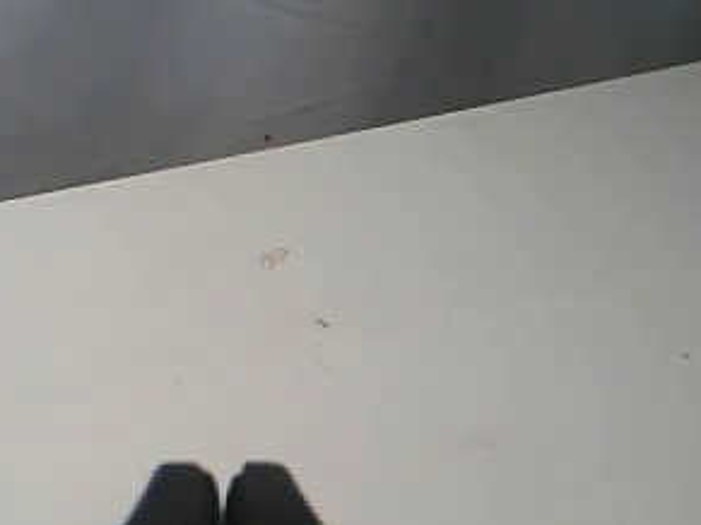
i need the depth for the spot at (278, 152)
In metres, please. It's about 0.698 meters away.
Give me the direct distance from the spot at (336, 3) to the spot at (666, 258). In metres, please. Best guess: 0.458 meters.
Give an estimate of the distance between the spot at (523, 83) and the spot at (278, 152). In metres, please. Around 0.347 meters.
